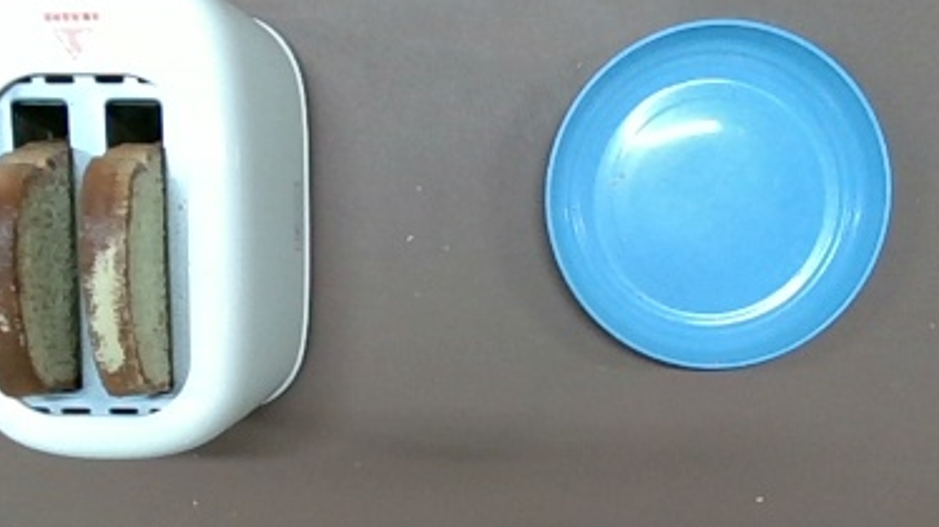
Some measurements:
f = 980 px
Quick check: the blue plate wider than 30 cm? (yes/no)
No.
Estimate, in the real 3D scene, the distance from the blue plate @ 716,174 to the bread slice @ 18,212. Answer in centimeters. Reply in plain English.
Around 37.2 cm.
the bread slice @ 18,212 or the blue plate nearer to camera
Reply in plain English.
That's the bread slice.
